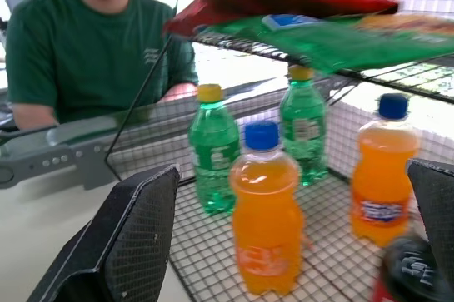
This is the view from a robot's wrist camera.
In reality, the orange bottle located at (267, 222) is 5 cm wide.
